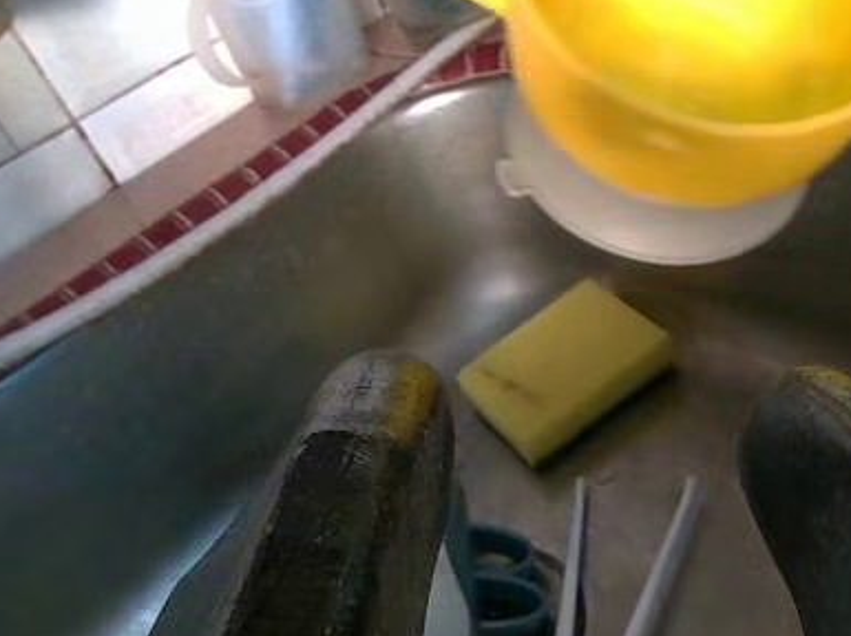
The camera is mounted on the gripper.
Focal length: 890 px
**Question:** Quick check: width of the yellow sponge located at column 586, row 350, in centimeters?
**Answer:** 9.5 centimeters

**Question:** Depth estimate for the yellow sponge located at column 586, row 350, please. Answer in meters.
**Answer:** 0.466 meters

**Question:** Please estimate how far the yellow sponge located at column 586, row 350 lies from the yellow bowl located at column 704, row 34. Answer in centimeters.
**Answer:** 23.2 centimeters

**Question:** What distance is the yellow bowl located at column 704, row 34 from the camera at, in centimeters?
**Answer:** 25.6 centimeters

